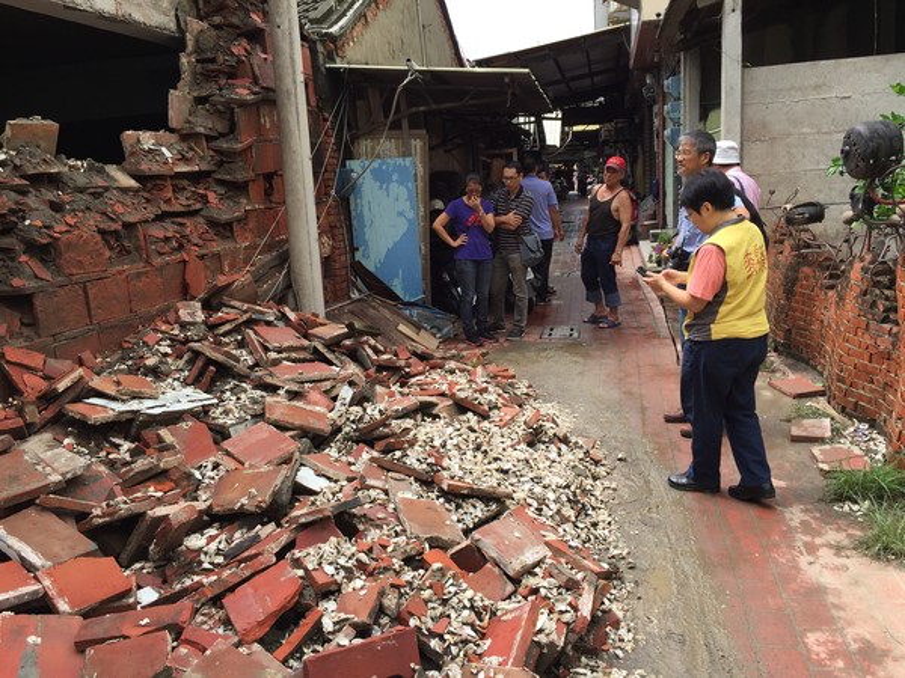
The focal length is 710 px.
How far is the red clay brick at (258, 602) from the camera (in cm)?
264.3
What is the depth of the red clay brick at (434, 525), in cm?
329.1
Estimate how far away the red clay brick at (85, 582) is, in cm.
266.2
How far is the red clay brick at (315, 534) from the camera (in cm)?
306.8
